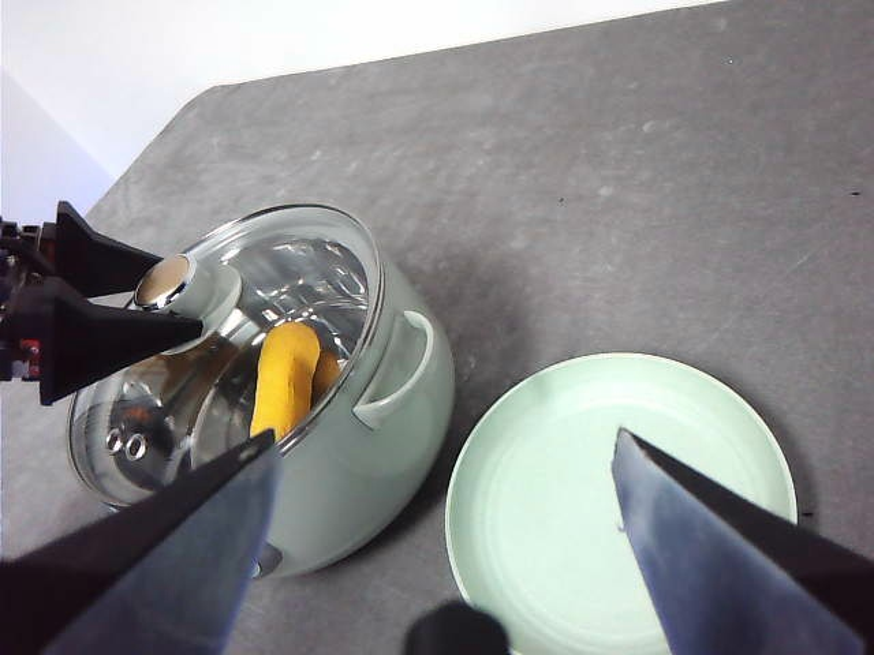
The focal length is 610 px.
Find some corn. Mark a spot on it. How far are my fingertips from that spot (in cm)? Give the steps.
Where the fingertips would meet: at (447, 444), depth ≈ 13.4 cm
Corn: at (288, 375), depth ≈ 44.5 cm
Forward = object depth - fingertip depth = 44.5 - 13.4 = 31.1 cm
Right of the fingertips ≈ -11.5 cm
Down from the fingertips ≈ 1.1 cm
Total distance = √(forward² + right² + down²) = √(31.1² + (-11.5)² + 1.1²) = 33.2 cm
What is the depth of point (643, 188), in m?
0.528
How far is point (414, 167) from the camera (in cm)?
69.1
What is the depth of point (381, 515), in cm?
39.9
